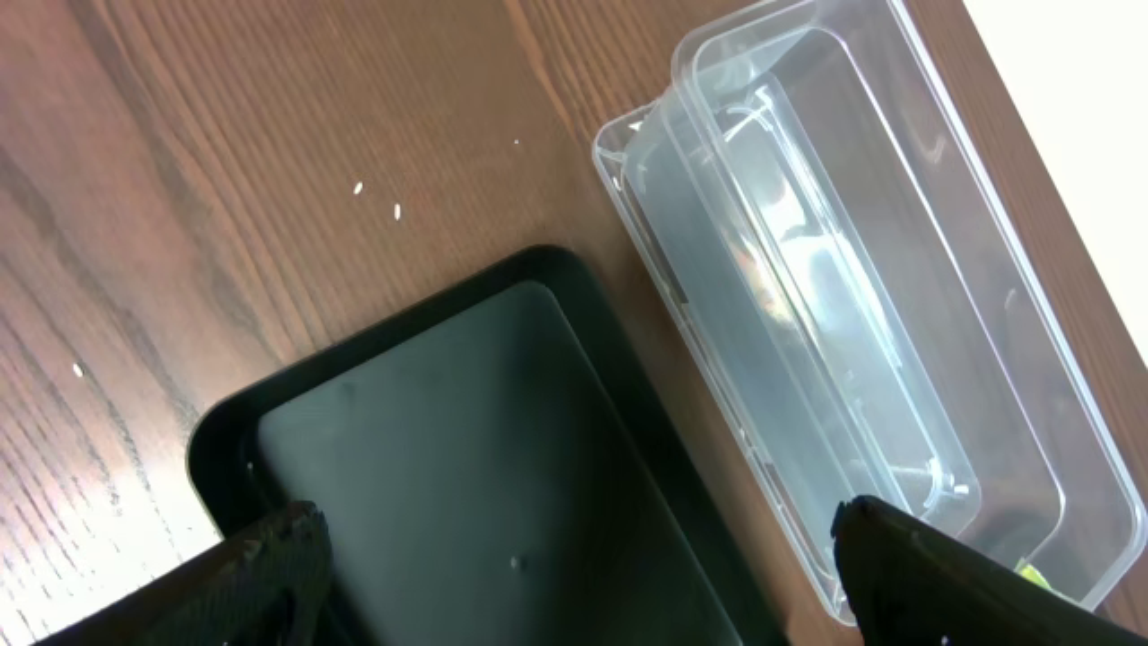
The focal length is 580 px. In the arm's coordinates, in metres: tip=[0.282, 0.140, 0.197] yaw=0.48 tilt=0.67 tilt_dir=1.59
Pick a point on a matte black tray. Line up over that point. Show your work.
Matte black tray: pixel (469, 431)
Spot straight below the gripper: (438, 444)
Offset right in the image ≈ 0.015 m
Offset up in the image ≈ 0.007 m
Image right, in the arm's axes = (cos(yaw), sin(yaw)) = (cos(0.48), sin(0.48)) = (0.887, 0.462)
Image up, in the arm's axes = (-sin(yaw), cos(yaw)) = (-0.462, 0.887)
Move = offset right · image right + offset up · image up = 0.015 · (0.887, 0.462) + 0.007 · (-0.462, 0.887) = (0.010, 0.013) m
Target = tip + move = (0.282, 0.140) + (0.010, 0.013) = (0.292, 0.153) m
Length of the move = √(0.010² + 0.013²) = 0.016 m
Lined up to begin with (within 0.02 m)? 0.016 < 0.02, so yes
